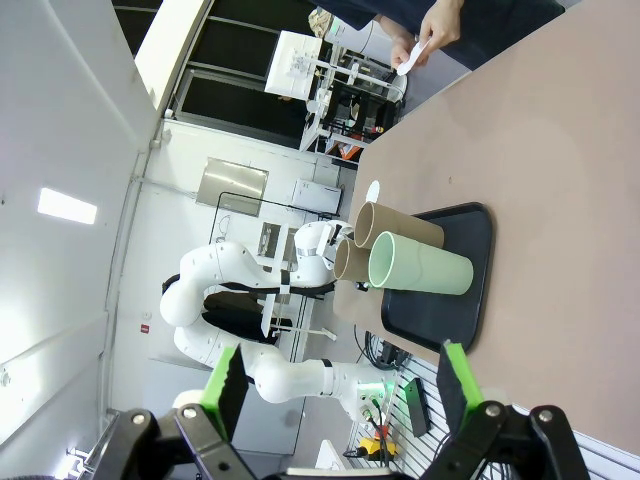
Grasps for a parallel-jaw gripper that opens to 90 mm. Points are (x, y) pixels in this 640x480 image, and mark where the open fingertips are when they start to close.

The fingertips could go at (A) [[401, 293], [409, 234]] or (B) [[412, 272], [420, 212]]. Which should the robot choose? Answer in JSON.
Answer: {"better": "A", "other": "slips"}

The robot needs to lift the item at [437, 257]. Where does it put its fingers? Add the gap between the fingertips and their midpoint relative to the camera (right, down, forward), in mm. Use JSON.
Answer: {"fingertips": [[399, 291], [407, 233]], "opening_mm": 90, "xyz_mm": [124, 21, 534]}

